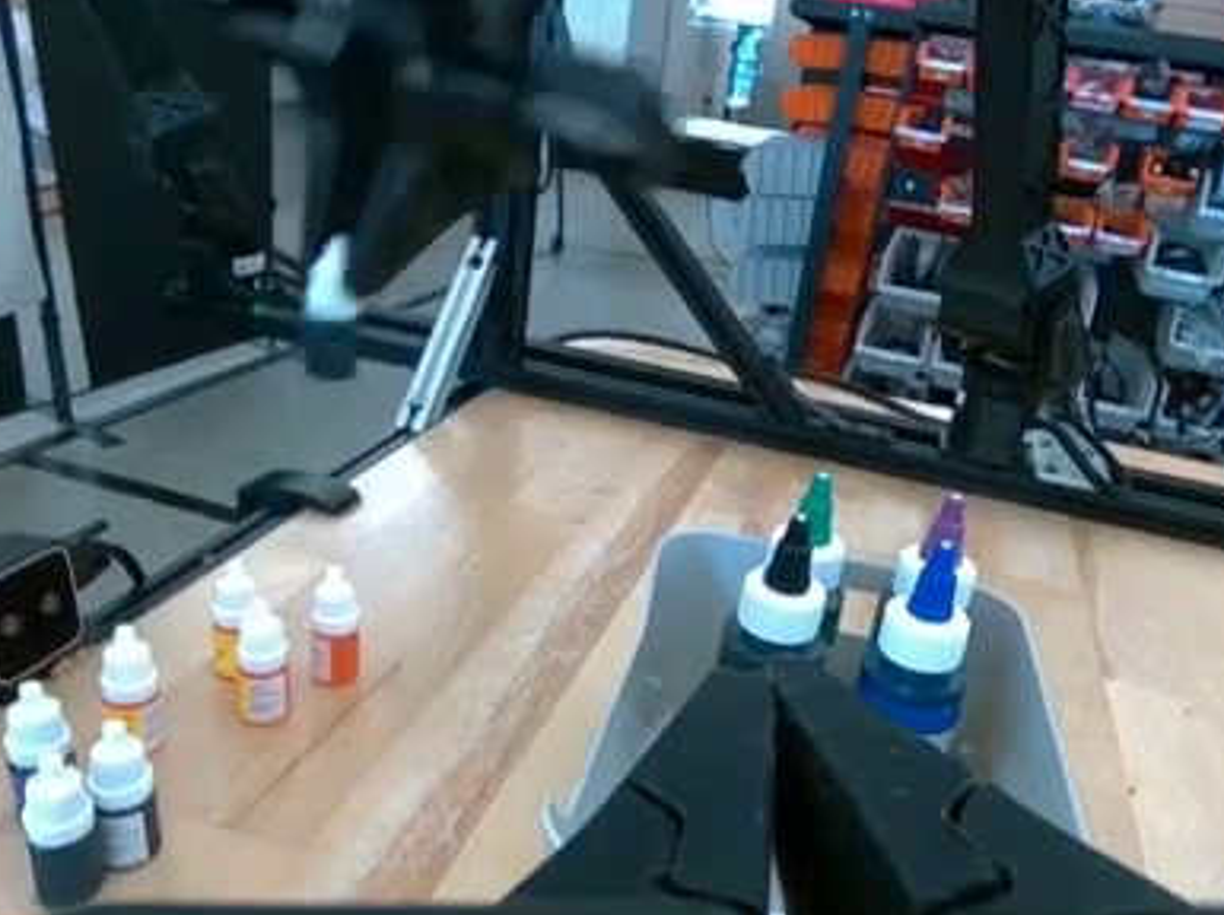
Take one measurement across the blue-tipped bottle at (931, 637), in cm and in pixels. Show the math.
Actual span ≈ 2.8 cm
Edge pixels: (882, 616), (964, 652)
Span in the image = √((964 - 882)² + (652 - 616)²) = 90 px
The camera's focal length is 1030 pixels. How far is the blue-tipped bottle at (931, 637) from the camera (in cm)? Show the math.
Distance = focal length · actual span / span in the image = 1030 · 2.8 / 90 = 32.0 cm
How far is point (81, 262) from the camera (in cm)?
253.3
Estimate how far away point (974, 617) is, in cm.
37.2
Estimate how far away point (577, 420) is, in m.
0.73
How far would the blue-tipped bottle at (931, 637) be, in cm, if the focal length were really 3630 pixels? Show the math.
Distance = focal length · actual span / span in the image = 3630 · 2.8 / 90 = 112.9 cm
